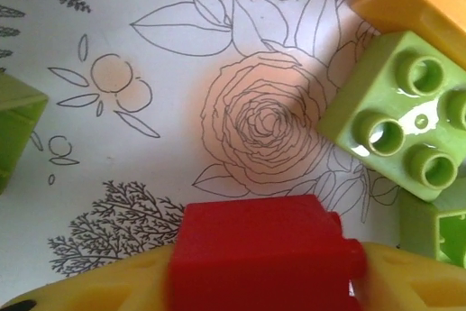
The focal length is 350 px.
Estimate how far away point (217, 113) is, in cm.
9.8
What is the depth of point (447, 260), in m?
0.099
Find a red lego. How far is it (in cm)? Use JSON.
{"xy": [262, 269], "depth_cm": 7.0}
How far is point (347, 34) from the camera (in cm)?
9.7
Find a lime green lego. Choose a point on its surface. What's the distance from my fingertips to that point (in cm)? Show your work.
Where the fingertips would meet: pixel (271, 258), depth: about 9.4 cm
Lime green lego: pixel (410, 114), depth: about 8.3 cm
Ahead = object depth - fingertip depth = 8.3 - 9.4 = -1.1 cm
Right of the fingertips: about 3.3 cm
Down from the fingertips: about -3.8 cm
Straight-line distance = sqrt(ahead^2 + right^2 + down^2) = sqrt((-1.1)^2 + 3.3^2 + (-3.8)^2) = 5.2 cm
